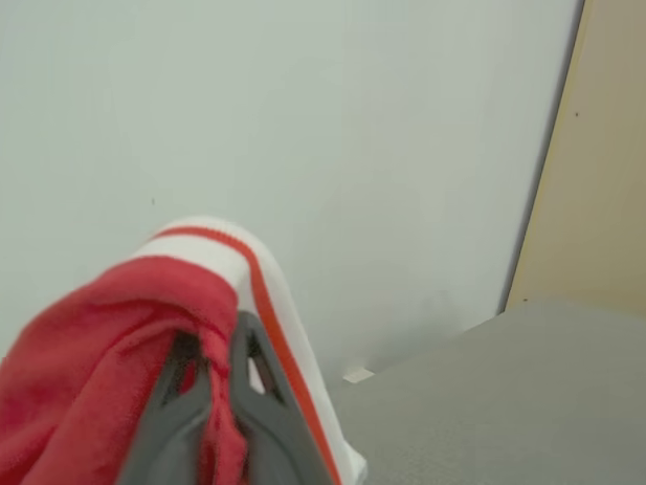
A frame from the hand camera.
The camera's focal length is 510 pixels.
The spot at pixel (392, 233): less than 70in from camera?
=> yes
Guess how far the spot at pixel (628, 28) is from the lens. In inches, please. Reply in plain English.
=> In camera coordinates, the spot at pixel (628, 28) has a depth of 53.4in.
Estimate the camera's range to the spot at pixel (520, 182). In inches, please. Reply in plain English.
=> The camera sees the spot at pixel (520, 182) at a depth of 64.8in.
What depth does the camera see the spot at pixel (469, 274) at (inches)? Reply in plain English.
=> In camera coordinates, the spot at pixel (469, 274) has a depth of 59.5in.
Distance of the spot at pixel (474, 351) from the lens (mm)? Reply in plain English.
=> Along the camera's viewing axis, the spot at pixel (474, 351) is 906mm out.
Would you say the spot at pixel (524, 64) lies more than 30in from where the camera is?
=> yes
